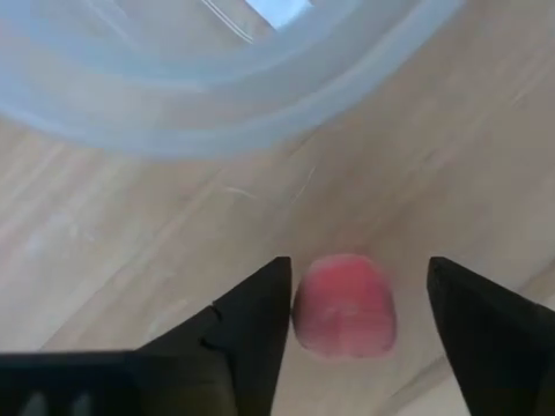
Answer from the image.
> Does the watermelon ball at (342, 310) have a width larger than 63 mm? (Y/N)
N
